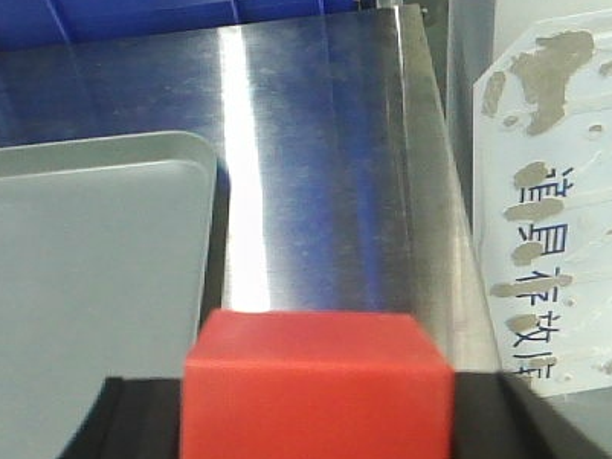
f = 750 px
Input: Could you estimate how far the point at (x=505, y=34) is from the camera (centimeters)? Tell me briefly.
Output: The camera is separated from the point at (x=505, y=34) by 78 cm.
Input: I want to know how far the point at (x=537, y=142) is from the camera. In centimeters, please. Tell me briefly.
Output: The point at (x=537, y=142) has a depth from the camera of 85 cm.
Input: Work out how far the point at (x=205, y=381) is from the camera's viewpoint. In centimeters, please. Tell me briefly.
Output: The point at (x=205, y=381) lies at roughly 9 cm from the camera.
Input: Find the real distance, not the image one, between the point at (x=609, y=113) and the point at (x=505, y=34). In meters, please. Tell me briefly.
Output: Going straight from the point at (x=609, y=113) to the point at (x=505, y=34) covers 0.16 m.
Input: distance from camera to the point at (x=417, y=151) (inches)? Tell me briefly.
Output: The point at (x=417, y=151) lies at roughly 17 in from the camera.
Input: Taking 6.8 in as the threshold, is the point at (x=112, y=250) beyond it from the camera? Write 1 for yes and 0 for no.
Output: 1
